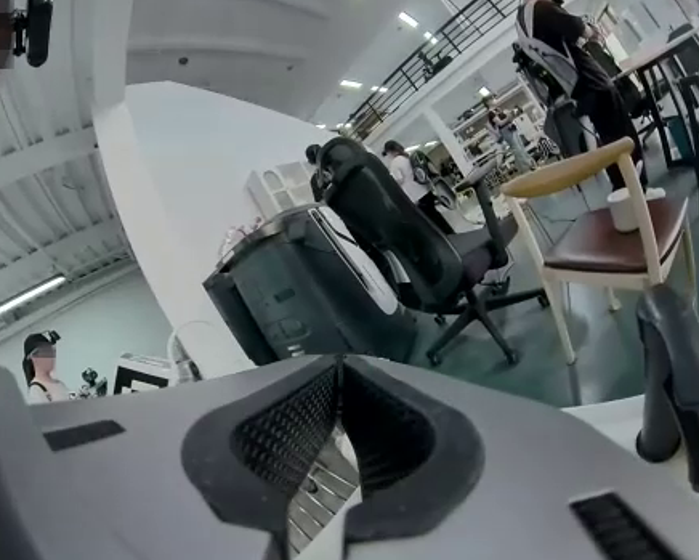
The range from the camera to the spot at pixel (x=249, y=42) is 356.1 cm.
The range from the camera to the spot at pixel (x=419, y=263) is 92.7 cm.
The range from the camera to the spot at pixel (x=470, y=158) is 470.3 cm.
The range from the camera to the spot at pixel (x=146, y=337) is 318.1 cm.
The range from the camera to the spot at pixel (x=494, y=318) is 121.7 cm.
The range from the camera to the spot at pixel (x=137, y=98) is 163.7 cm.
